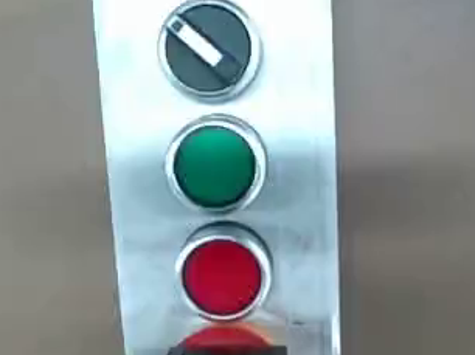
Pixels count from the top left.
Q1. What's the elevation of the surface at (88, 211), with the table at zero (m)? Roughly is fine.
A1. It's 0.00 m up.

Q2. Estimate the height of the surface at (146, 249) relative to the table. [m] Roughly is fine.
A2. It's 0.07 m up.

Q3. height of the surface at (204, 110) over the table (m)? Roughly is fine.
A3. Its height is 0.07 m.

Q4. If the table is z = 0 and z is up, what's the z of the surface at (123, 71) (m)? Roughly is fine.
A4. It's 0.07 m up.

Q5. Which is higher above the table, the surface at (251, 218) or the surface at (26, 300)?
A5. It's the surface at (251, 218).

